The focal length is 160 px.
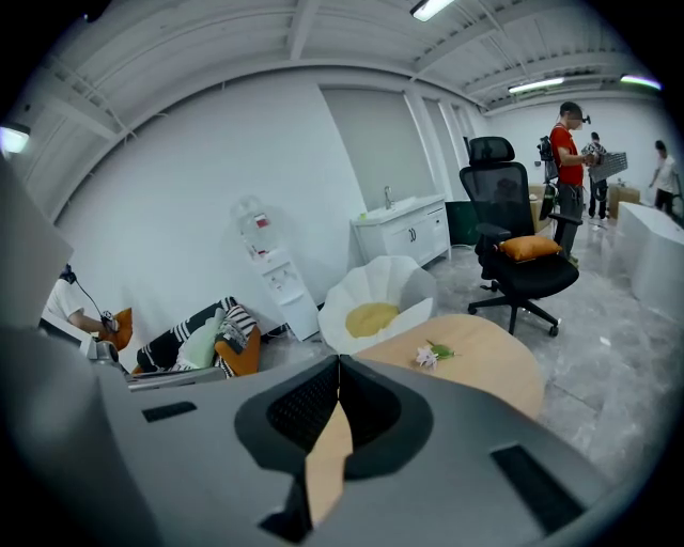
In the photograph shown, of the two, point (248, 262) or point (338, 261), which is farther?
point (338, 261)

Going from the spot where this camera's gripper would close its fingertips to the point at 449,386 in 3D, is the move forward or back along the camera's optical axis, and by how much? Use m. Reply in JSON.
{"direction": "back", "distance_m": 0.048}

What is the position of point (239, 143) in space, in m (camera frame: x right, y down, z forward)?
(-0.903, -1.204, 1.047)

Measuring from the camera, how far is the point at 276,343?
1552 mm

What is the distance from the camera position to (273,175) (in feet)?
4.097

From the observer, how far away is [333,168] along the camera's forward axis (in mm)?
1435

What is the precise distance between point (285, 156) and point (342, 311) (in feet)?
4.841

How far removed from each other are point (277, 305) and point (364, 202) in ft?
4.775

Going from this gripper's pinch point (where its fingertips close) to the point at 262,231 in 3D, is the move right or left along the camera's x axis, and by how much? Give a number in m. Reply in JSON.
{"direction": "left", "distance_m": 0.593}

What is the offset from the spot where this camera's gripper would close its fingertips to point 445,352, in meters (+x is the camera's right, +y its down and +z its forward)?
(0.331, 0.177, 0.325)

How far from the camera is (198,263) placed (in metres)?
1.191

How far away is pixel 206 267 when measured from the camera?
1230 millimetres

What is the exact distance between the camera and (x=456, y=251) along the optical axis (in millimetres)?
1879

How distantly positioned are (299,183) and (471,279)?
74.09 inches

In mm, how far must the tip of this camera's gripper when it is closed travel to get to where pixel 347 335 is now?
1026

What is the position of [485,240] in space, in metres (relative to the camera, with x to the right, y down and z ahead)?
(0.741, -0.195, 0.658)

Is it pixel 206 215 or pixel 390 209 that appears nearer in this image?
pixel 206 215

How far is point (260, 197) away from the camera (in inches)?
49.59

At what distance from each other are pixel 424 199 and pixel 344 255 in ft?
3.435

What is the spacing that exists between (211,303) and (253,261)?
728 mm

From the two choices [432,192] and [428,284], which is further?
[432,192]

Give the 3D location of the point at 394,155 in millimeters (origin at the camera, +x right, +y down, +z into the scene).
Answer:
(707, -1635, 1782)

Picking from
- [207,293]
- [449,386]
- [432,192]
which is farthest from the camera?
[432,192]

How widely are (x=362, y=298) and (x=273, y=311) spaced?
3.062ft

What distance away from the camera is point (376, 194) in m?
1.815

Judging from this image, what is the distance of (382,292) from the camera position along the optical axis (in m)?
1.249

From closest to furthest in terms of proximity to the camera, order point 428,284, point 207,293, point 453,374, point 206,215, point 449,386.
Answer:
point 449,386 < point 453,374 < point 428,284 < point 206,215 < point 207,293
